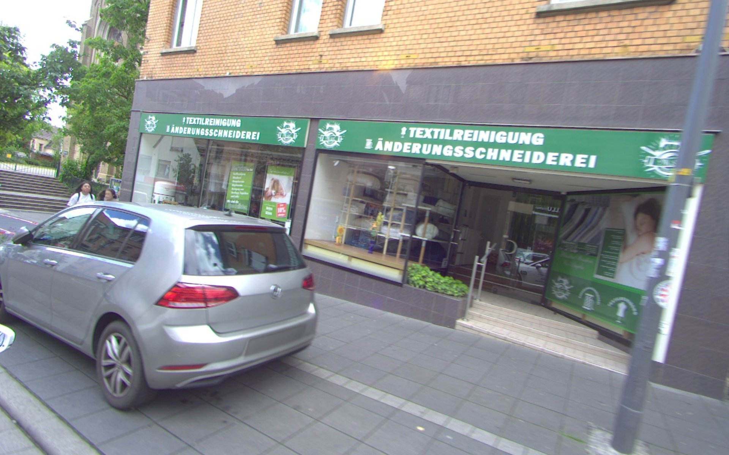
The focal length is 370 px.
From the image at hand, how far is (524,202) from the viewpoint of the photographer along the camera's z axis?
11561 millimetres

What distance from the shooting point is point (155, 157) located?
37.0ft

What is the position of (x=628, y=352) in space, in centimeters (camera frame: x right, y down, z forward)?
(365, 153, 520)

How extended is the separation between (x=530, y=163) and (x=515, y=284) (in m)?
3.83

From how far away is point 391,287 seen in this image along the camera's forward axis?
642 cm

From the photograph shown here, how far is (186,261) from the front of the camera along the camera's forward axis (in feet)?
8.84

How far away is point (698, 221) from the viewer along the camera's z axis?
437 centimetres

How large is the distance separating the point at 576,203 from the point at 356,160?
4.06 m

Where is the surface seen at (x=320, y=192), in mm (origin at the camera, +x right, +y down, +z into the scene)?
(-933, -889, 7686)

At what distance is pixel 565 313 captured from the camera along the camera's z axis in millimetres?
6509

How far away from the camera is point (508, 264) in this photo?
38.8ft

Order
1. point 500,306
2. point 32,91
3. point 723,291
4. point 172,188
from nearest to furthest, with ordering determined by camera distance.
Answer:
point 723,291
point 500,306
point 32,91
point 172,188

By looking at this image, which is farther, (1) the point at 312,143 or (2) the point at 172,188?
(2) the point at 172,188

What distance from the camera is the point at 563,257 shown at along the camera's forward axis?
6873 mm

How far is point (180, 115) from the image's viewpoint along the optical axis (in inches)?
384

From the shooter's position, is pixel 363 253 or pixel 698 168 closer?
pixel 698 168

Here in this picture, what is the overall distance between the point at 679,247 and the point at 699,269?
7.36ft

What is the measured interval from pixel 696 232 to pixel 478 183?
3972 millimetres

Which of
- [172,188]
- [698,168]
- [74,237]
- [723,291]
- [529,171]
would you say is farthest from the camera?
[172,188]

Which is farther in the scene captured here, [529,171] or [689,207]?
[529,171]

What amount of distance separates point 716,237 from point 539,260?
6.73 metres

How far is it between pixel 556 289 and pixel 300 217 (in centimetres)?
505

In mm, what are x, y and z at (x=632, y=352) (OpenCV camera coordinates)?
(3656, 1523, 5147)
